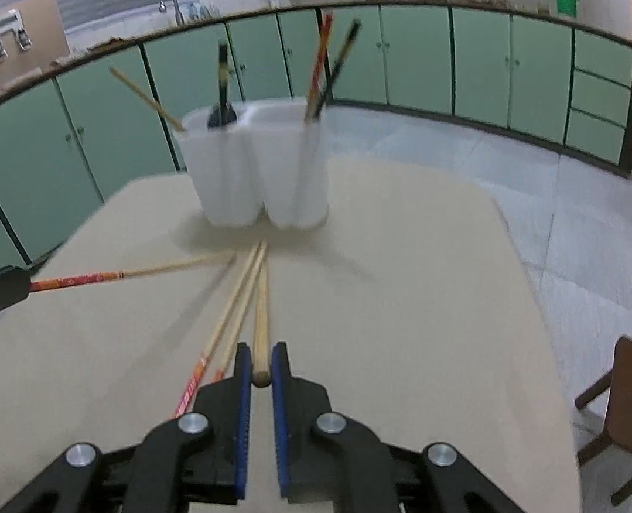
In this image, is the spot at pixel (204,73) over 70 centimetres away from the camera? Yes.
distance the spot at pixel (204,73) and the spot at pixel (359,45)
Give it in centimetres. Roughly 111.5 centimetres.
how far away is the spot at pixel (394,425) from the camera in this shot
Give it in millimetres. Roughly 210 millimetres.
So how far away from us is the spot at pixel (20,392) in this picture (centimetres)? Roughly 22.9 centimetres.
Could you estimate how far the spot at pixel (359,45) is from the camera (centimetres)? Roughly 210.3 centimetres.
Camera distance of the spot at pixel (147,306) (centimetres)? Roughly 31.1 centimetres.
